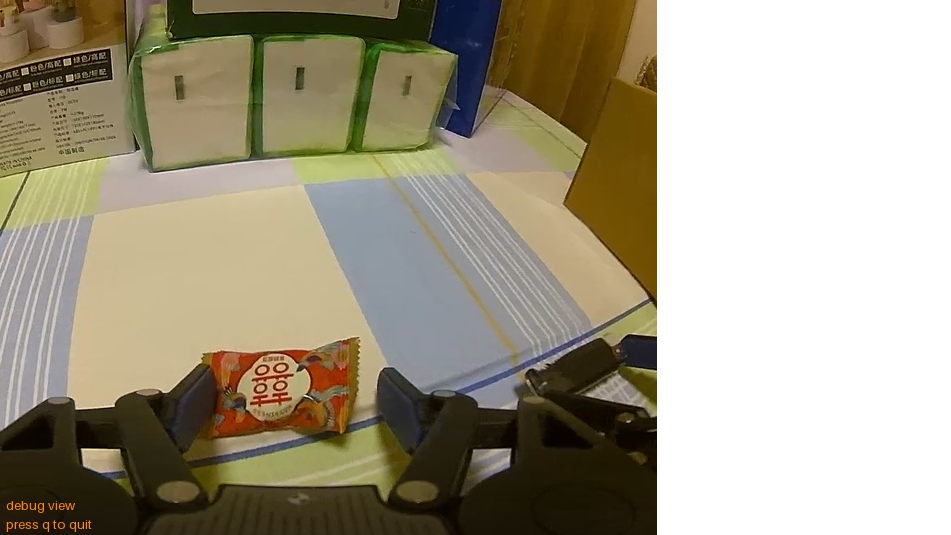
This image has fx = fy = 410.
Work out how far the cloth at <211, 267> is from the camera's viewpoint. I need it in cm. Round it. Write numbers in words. Twenty-two centimetres.
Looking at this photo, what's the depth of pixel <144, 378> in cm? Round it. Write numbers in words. Sixteen centimetres.
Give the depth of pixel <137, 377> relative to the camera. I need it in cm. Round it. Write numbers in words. Sixteen centimetres.
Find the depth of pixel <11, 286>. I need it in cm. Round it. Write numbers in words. Eighteen centimetres.
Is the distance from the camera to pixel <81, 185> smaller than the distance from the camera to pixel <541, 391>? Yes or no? No.
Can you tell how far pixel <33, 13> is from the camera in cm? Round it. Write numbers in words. Nineteen centimetres.
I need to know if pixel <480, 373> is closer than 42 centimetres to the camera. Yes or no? Yes.
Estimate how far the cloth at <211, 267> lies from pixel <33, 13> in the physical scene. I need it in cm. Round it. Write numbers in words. Twenty-two centimetres.
